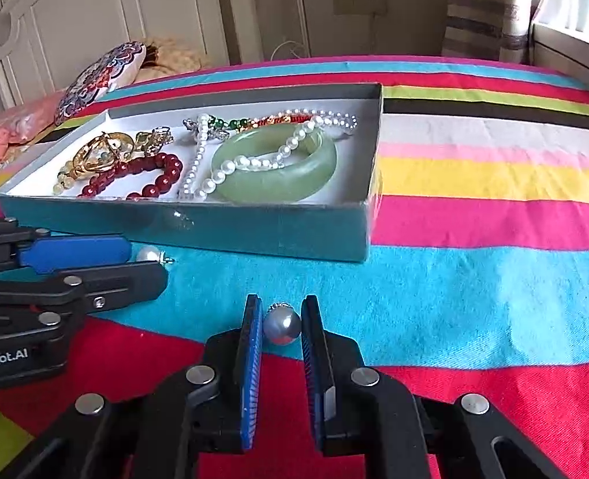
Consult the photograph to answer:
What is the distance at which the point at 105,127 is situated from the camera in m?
0.34

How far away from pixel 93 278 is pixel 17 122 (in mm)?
1455

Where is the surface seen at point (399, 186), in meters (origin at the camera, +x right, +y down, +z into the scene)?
(0.062, -0.031, 0.204)

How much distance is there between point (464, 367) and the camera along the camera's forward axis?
0.11 meters

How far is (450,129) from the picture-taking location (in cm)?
25.7

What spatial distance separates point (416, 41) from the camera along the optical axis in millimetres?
983

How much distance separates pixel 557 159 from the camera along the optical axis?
0.21 meters

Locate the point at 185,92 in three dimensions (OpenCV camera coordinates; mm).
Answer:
(-151, -204, 451)

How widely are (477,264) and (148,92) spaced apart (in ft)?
1.73

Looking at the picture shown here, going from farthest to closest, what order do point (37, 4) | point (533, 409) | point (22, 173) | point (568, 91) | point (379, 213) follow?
point (37, 4), point (568, 91), point (22, 173), point (379, 213), point (533, 409)

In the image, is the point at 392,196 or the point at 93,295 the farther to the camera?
the point at 392,196

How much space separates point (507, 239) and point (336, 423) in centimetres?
13.7

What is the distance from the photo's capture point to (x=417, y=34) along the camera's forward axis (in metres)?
0.97

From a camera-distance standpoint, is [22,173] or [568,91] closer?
[22,173]

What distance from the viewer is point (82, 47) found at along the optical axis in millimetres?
1164

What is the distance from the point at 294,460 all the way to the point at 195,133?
0.837 ft

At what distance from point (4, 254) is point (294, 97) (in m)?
0.24

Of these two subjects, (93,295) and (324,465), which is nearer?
(324,465)

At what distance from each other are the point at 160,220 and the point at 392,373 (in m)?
0.13

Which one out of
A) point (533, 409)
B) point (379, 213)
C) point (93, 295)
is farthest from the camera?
point (379, 213)

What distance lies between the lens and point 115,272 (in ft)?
0.44

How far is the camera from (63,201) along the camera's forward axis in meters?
0.18

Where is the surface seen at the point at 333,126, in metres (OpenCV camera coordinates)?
(0.031, -0.089, 0.271)
